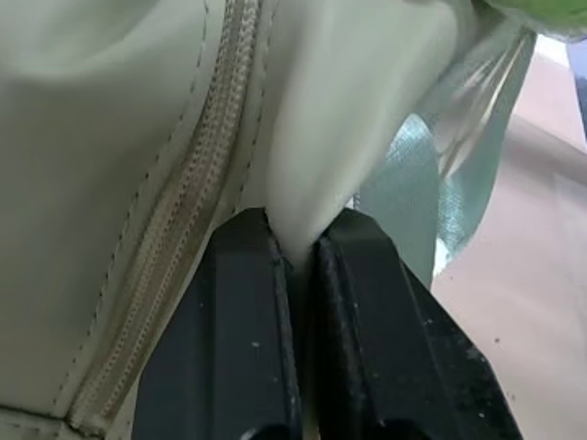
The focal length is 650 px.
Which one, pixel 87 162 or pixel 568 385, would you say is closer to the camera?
pixel 87 162

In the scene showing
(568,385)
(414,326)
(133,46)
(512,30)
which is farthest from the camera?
(568,385)

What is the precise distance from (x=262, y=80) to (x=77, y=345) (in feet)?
0.17

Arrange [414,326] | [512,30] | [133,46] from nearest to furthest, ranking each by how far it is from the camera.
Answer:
[414,326], [133,46], [512,30]

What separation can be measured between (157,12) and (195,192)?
3.0cm

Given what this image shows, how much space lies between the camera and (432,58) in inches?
4.36

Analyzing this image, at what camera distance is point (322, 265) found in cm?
7.9

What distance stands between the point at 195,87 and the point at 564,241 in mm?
347

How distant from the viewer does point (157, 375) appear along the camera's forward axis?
6.4cm

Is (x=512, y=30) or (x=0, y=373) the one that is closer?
(x=0, y=373)

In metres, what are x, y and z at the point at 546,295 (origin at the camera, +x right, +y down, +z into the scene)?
(0.129, 0.038, 0.344)

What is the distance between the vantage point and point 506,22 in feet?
0.42

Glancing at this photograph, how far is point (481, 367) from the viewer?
0.221 ft

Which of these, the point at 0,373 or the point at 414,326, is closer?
the point at 414,326

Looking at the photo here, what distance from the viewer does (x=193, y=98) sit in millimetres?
97

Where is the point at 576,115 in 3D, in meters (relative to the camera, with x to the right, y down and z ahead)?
(0.251, -0.094, 0.592)

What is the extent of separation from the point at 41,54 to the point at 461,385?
0.242 feet

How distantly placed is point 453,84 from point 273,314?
0.250ft

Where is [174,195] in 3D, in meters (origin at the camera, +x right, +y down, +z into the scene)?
(-0.019, -0.004, 0.100)

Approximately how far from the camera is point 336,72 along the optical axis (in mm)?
98

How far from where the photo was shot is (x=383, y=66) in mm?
102

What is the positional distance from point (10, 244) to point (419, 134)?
7.2 centimetres

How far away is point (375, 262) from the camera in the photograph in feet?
0.25
